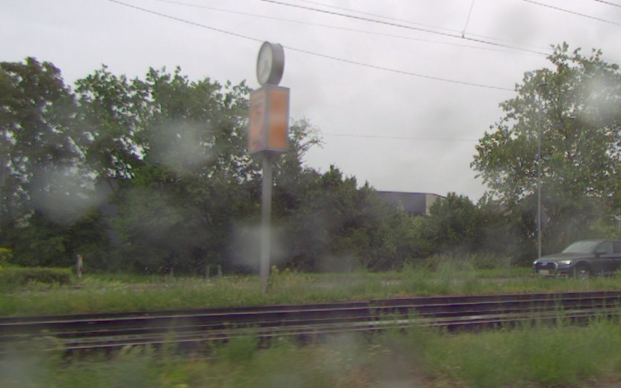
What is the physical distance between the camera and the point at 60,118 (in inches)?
1616

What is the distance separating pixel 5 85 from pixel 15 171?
14.9 ft

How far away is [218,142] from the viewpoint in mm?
39737

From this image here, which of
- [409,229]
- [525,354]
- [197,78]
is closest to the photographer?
[525,354]

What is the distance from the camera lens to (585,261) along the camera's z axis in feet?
71.7

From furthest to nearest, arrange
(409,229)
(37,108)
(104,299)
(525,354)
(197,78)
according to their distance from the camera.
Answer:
(409,229), (197,78), (37,108), (104,299), (525,354)

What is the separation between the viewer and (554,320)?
685 cm

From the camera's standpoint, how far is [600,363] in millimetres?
6090

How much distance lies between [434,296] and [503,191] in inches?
1104

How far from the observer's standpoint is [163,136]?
129 feet

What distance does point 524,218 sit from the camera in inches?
1625

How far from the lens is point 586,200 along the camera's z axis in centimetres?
4230

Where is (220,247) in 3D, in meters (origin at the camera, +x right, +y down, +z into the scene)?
(-5.21, 3.07, 40.71)

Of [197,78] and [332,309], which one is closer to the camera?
[332,309]

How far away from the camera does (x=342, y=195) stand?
1570 inches

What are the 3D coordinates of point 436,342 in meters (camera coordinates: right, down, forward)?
(1.27, 1.44, 6.62)

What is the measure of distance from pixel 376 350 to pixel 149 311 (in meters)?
6.96

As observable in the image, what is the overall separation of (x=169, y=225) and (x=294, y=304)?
2462 cm

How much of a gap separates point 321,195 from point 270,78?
25627mm

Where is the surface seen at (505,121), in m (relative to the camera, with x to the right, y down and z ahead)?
(12.50, -4.46, 42.11)

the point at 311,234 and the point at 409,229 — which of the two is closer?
the point at 311,234

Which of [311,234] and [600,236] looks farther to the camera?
[600,236]

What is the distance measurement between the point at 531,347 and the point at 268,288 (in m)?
8.98
